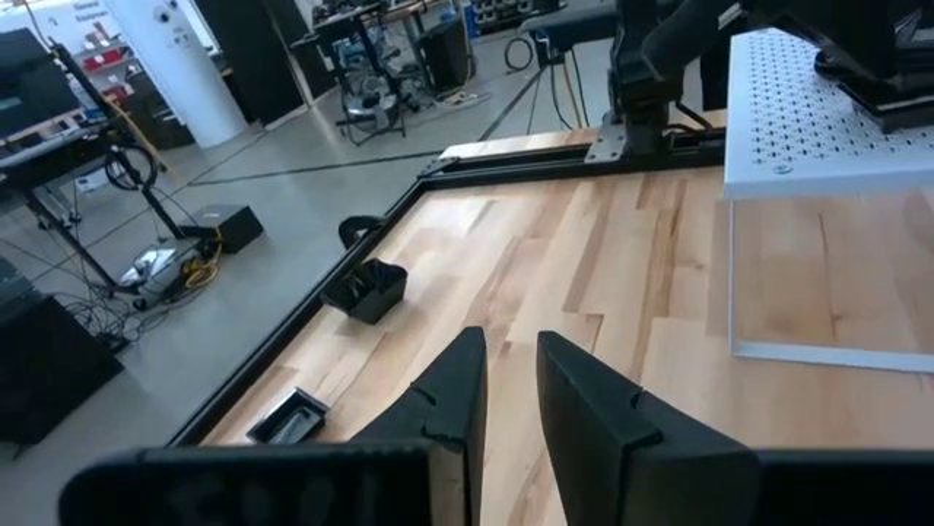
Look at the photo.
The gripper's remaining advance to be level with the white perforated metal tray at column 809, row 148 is 0.200 meters.
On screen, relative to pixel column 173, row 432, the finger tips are higher.
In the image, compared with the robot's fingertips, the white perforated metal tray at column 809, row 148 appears higher.
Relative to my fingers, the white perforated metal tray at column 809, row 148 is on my right.
